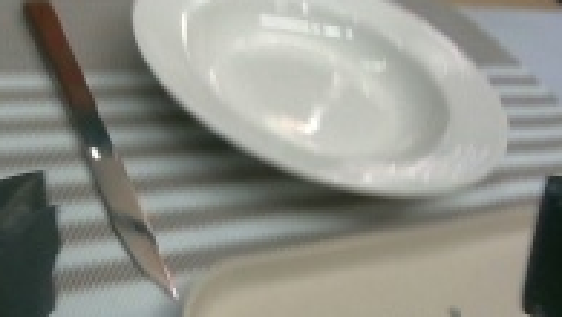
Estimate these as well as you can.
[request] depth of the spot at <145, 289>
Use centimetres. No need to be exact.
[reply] Around 24 cm.
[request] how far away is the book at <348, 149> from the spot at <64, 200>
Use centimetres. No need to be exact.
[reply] No book in this image.
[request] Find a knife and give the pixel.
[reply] <99, 148>
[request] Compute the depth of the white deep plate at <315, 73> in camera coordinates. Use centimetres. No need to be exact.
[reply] Around 39 cm.
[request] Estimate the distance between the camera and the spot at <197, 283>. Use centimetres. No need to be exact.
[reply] Around 23 cm.
